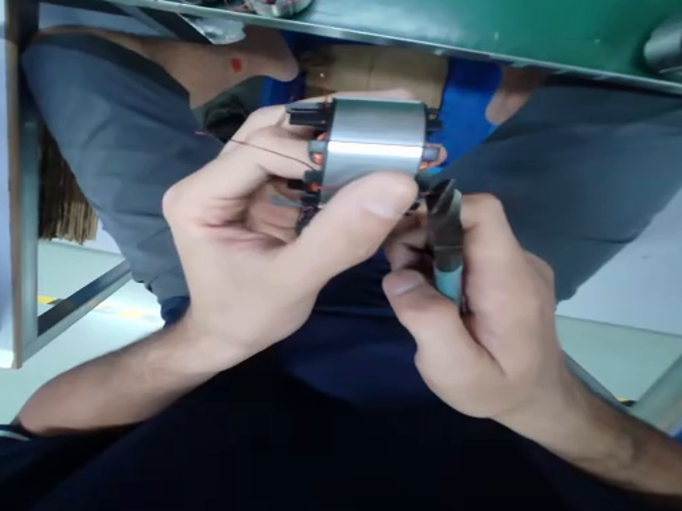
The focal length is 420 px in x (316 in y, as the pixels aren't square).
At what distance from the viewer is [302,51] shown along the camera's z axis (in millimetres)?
896

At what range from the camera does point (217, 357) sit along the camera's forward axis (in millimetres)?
187

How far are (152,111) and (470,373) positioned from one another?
404mm

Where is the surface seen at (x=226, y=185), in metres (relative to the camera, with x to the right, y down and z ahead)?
(-0.042, -0.034, 0.146)

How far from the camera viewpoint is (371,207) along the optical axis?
4.72 inches

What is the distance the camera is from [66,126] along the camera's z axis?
36.2 cm

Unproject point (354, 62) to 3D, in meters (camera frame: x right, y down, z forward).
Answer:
(0.022, -0.548, 0.919)

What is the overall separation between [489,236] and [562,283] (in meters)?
0.33

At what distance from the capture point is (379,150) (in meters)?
0.12

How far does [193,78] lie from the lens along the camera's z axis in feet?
1.70

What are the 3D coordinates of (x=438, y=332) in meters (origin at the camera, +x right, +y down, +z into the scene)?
(0.036, 0.040, 0.172)

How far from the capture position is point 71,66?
342 millimetres

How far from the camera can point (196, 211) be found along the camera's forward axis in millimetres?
153

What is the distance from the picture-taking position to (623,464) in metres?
0.26

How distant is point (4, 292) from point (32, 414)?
30.1cm
